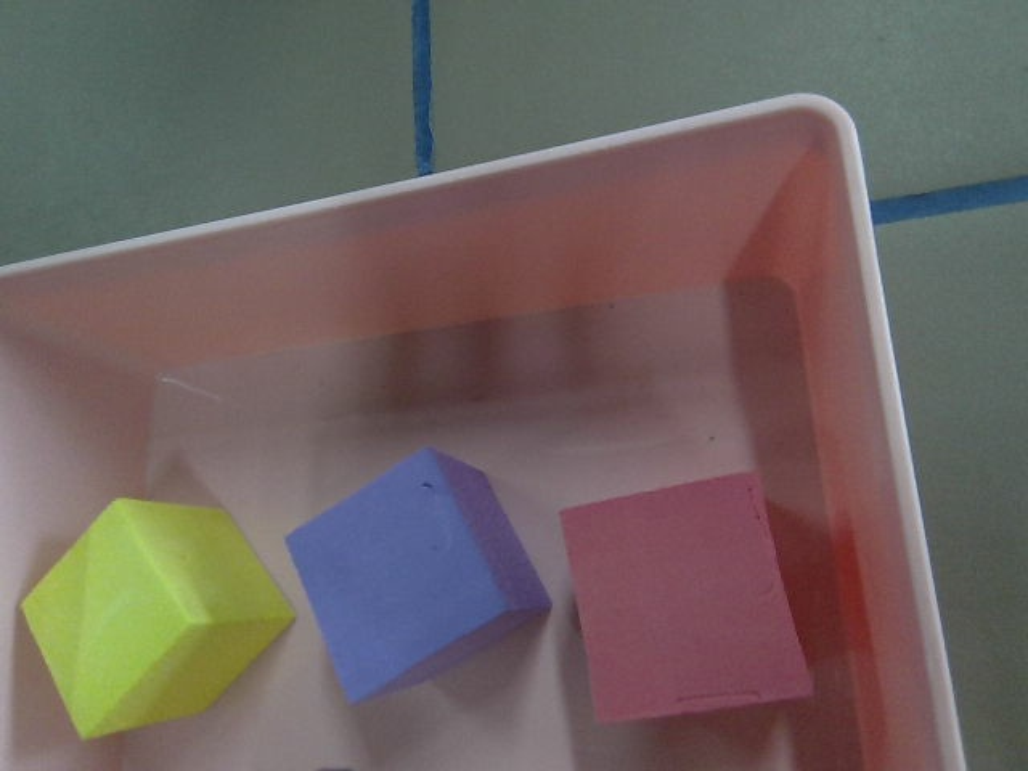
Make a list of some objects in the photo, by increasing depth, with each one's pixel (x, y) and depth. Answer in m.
1. red cube: [683, 607]; 0.216 m
2. blue cube: [423, 569]; 0.240 m
3. yellow cube: [156, 607]; 0.269 m
4. pink plastic bin: [657, 305]; 0.302 m

